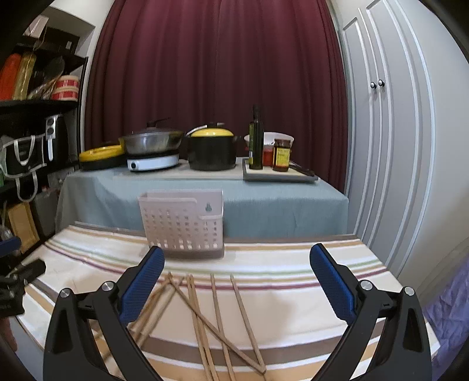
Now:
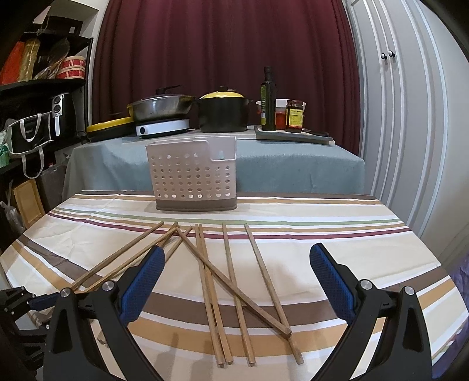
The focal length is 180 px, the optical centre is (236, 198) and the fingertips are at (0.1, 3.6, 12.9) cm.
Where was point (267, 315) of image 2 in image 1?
[246, 357]
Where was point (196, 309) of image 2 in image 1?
[191, 352]
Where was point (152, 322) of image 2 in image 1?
[154, 361]
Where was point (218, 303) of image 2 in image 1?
[209, 347]
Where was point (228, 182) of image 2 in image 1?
[215, 235]
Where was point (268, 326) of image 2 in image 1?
[248, 365]
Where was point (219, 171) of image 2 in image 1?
[207, 225]
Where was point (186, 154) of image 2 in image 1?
[176, 210]
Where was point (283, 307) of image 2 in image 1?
[260, 350]
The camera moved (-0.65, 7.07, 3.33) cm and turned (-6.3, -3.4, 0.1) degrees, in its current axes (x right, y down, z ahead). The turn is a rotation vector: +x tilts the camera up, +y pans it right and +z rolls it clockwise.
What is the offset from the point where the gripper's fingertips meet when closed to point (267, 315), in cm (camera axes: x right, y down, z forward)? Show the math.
Match in image 1: (246, 357)
Lens distortion: too large to triangulate
Depth ≈ 15.4 cm
Right of the camera ≈ 3.1 cm
Down from the camera ≈ 12.0 cm
From the fingertips = (right, down, depth) − fingertips = (3.1, 12.0, 15.4) − (0.1, 3.6, 12.9) = (3.0, 8.4, 2.5) cm
If I closed now, would that point be between the fingertips? no
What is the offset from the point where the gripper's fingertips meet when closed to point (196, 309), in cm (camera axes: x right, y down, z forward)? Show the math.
Match in image 1: (191, 352)
Lens distortion: too large to triangulate
Depth ≈ 16.8 cm
Right of the camera ≈ -4.5 cm
Down from the camera ≈ 12.4 cm
From the fingertips = (right, down, depth) − fingertips = (-4.5, 12.4, 16.8) − (0.1, 3.6, 12.9) = (-4.6, 8.8, 3.9) cm
If I closed now, would that point be between the fingertips? no
